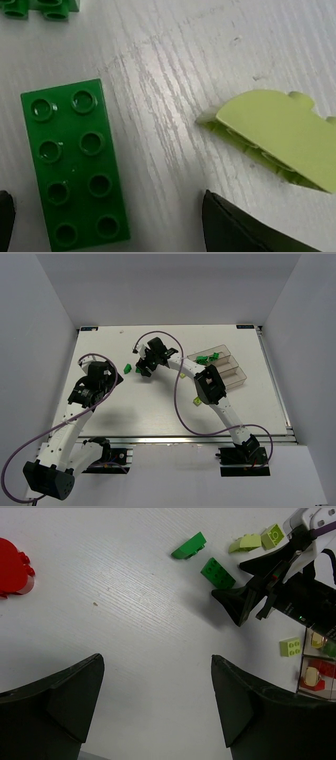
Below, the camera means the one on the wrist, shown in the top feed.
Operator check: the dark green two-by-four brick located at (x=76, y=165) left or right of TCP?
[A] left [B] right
A
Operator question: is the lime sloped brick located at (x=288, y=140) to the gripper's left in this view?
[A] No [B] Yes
A
